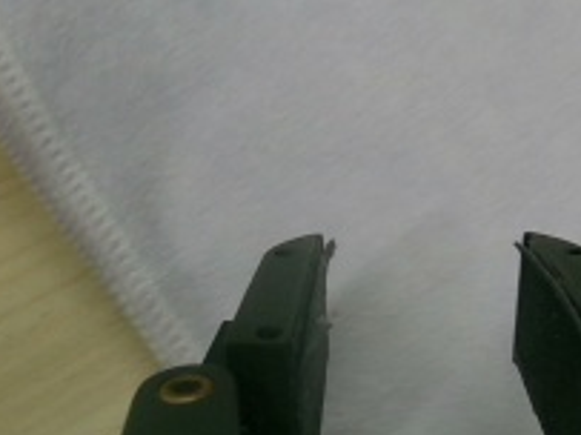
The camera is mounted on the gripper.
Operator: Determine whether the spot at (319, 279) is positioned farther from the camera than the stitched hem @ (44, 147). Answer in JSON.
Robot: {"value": false}
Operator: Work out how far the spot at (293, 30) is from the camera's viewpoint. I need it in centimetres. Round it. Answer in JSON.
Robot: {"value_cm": 17}
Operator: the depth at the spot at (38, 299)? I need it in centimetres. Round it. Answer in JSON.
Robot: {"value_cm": 14}
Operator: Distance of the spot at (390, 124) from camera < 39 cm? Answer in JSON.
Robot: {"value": true}
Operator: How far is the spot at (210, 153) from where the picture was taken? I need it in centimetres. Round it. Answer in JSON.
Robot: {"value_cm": 14}
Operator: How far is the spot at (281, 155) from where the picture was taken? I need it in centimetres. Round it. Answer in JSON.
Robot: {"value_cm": 15}
